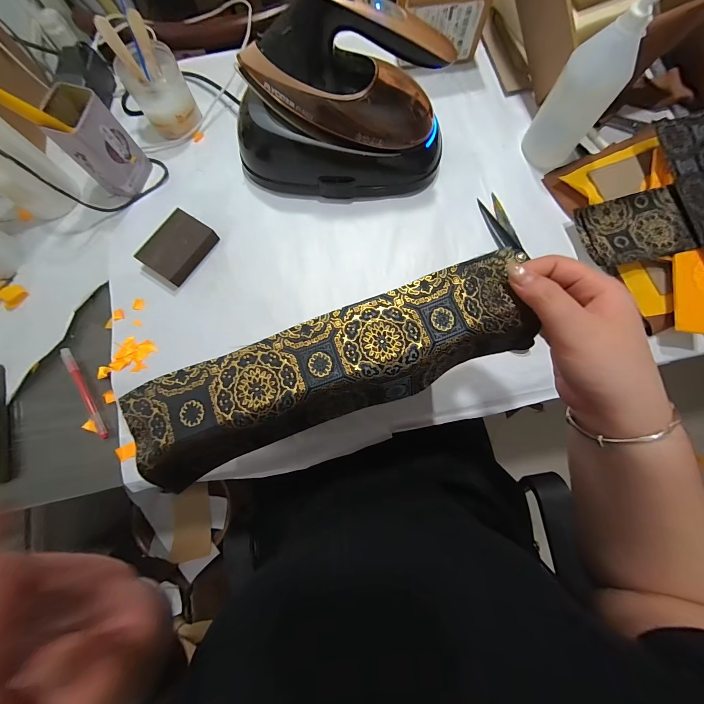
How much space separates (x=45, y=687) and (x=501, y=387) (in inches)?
17.36

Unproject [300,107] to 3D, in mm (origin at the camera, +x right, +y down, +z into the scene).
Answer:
(-64, -305, 381)

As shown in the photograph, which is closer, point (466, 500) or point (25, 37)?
point (466, 500)

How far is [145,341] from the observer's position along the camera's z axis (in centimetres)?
43.5

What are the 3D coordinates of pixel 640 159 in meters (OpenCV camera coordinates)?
(0.432, -0.288, 0.458)

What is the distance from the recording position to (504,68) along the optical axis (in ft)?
1.713

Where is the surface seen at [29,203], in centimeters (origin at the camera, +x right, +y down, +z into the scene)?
(-47.5, -21.9, 45.0)

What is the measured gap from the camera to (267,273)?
459 millimetres

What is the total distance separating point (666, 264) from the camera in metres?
0.412

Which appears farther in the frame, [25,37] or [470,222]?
[25,37]

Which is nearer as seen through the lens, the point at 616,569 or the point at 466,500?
the point at 616,569

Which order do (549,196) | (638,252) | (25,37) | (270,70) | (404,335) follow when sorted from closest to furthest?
(404,335) → (270,70) → (638,252) → (549,196) → (25,37)

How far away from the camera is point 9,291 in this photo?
455 millimetres

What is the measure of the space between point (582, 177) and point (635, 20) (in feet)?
0.542

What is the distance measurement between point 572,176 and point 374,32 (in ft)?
1.128

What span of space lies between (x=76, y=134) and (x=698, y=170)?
834 millimetres

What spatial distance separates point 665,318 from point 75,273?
852 mm

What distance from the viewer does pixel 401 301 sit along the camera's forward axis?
8.93 inches

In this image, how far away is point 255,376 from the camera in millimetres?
216

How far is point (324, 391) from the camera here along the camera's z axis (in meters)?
0.215

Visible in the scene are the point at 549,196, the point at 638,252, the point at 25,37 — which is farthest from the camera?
the point at 25,37

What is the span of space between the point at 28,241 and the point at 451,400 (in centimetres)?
67.4

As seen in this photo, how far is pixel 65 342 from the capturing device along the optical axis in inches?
17.20
